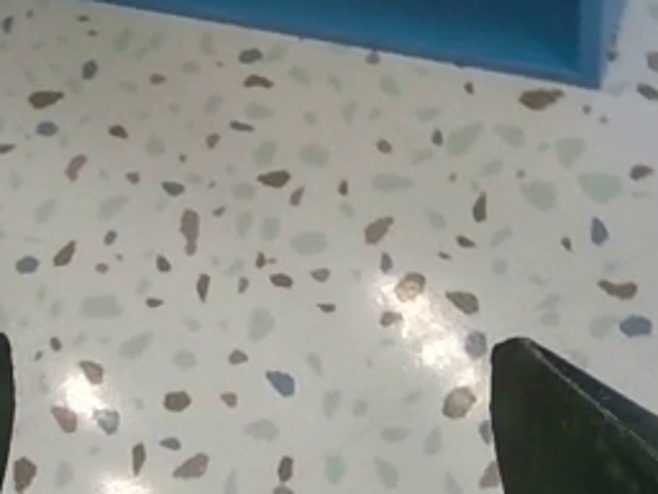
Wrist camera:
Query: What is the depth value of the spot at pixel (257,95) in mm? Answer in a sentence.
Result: The camera is 642 mm from the spot at pixel (257,95).
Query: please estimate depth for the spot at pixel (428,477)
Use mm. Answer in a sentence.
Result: It's about 519 mm away.
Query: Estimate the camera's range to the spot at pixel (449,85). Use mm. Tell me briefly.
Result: Somewhere near 616 mm.
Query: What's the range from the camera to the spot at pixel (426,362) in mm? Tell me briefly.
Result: Roughly 545 mm.
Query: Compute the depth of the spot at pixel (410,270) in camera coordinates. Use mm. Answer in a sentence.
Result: That's 570 mm.
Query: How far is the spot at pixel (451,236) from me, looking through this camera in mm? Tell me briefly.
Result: Somewhere near 574 mm.
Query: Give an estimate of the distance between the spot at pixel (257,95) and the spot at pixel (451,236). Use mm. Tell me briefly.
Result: Roughly 161 mm.
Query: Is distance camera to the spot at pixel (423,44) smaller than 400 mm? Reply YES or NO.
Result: NO.
